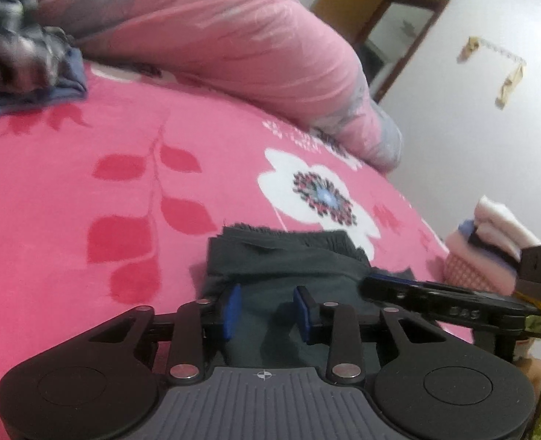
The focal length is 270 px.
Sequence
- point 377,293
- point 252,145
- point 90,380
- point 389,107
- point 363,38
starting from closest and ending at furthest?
point 90,380 < point 377,293 < point 252,145 < point 389,107 < point 363,38

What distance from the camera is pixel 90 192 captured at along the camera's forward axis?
16.3 centimetres

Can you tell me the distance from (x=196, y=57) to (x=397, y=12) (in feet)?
8.917

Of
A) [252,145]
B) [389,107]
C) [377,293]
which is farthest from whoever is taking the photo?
[389,107]

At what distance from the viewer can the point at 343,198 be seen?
1.463 feet

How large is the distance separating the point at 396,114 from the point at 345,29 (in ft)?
3.333

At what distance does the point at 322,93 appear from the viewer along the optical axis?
57.3cm

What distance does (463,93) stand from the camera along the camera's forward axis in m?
1.267

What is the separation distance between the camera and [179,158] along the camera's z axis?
265 millimetres

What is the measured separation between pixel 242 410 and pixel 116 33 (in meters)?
0.483

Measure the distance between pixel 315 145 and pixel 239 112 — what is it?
0.721 feet

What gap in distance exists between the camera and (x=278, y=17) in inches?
15.54

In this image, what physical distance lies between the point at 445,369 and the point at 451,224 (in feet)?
5.077

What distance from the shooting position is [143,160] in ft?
0.756

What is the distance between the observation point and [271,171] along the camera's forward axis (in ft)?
1.200

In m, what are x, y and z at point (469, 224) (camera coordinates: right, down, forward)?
(0.364, 0.006, 0.407)

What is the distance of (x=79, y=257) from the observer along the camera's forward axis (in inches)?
4.86

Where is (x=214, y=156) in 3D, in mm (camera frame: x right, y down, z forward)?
(-65, -74, 310)

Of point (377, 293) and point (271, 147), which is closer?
point (377, 293)

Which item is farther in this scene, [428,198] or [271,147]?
[428,198]

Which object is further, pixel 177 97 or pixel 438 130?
pixel 438 130

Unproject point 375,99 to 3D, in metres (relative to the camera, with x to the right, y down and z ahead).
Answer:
(0.809, -0.929, 1.865)

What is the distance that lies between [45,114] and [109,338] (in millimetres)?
254
